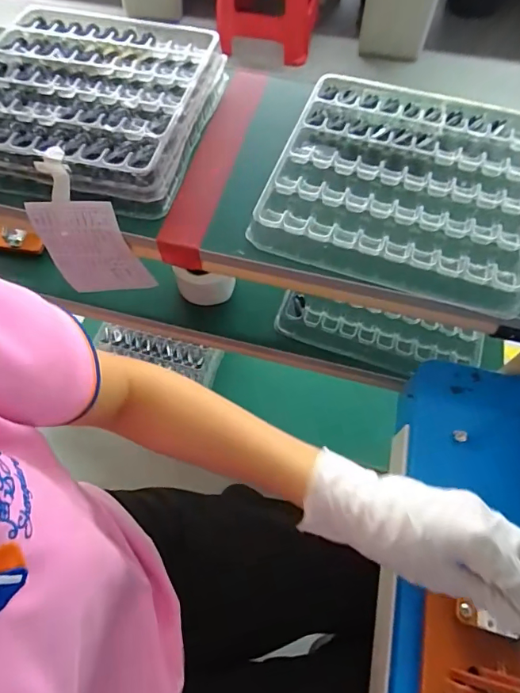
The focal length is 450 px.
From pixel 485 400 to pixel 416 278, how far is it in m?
0.159

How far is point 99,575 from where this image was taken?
0.287 m

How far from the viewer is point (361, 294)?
0.429m

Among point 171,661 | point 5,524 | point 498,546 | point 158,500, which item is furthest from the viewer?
point 158,500

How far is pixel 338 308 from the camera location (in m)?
0.592

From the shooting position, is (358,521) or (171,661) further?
(171,661)

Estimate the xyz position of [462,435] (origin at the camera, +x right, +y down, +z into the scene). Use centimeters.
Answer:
(19.6, 8.5, 43.9)

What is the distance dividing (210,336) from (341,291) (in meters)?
0.222

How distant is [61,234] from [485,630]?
51.2 cm

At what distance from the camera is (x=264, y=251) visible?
432 millimetres

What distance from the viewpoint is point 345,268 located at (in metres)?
0.420

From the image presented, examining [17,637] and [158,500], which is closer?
[17,637]

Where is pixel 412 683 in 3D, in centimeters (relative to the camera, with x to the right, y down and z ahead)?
(11.7, 25.7, 35.5)

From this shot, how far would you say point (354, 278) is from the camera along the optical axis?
0.421 meters

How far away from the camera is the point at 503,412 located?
45.5 cm

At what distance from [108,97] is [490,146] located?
41.7 cm

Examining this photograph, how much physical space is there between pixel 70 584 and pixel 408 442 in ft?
1.140

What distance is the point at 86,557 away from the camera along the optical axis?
272 millimetres

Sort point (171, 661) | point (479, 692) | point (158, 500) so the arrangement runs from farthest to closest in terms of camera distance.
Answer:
point (158, 500) > point (171, 661) > point (479, 692)

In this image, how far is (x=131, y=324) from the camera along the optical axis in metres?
0.617

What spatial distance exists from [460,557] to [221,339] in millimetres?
385

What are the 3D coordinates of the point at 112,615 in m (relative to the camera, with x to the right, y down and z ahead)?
(-0.100, 0.183, 0.312)

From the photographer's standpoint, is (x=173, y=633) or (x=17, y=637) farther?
(x=173, y=633)
